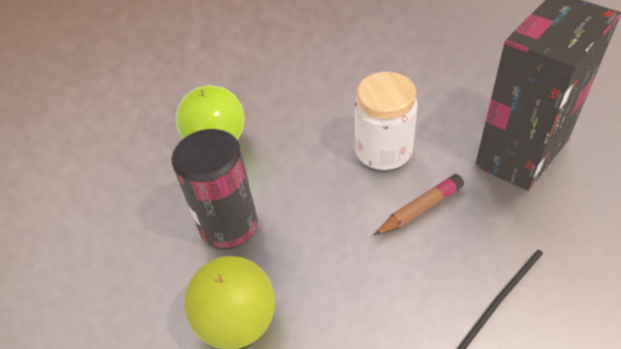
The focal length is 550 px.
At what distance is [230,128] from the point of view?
0.63 meters

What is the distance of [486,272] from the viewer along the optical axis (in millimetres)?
550

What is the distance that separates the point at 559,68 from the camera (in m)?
0.48

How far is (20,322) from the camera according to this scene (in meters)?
0.55

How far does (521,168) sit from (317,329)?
27.0 cm

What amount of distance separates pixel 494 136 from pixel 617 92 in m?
0.21

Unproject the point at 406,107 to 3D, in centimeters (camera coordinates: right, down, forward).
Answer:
(9.7, -6.8, 56.9)

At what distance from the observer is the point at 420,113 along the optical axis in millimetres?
692

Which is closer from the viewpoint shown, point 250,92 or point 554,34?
point 554,34

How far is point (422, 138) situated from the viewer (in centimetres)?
66.5

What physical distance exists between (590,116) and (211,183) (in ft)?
1.50

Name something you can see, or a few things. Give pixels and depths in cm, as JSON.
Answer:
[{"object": "marker", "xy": [422, 203], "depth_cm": 58.7}, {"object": "box", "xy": [543, 86], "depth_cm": 50.8}, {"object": "jar", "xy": [385, 120], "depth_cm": 57.6}, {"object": "can", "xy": [216, 187], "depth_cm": 50.3}]

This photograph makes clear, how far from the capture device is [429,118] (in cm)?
68.5

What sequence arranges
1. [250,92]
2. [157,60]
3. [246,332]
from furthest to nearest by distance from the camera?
[157,60]
[250,92]
[246,332]

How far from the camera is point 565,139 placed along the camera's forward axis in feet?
2.05

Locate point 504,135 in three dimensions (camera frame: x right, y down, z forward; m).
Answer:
(0.197, -0.040, 0.577)

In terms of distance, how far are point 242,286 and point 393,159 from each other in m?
0.24
